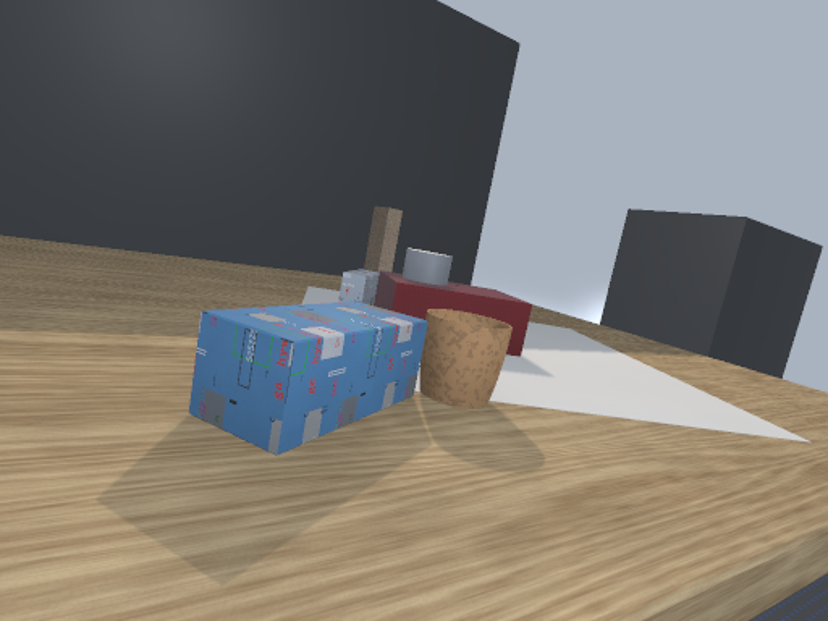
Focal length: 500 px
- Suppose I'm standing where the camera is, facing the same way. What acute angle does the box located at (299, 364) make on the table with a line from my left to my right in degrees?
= 62
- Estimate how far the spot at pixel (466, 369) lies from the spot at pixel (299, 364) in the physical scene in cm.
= 11.6
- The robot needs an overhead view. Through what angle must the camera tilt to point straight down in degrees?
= 81
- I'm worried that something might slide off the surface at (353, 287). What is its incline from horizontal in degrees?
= 90
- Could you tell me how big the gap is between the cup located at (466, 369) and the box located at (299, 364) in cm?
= 0.4
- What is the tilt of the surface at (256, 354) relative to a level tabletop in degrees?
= 90
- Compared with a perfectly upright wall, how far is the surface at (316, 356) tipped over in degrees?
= 0
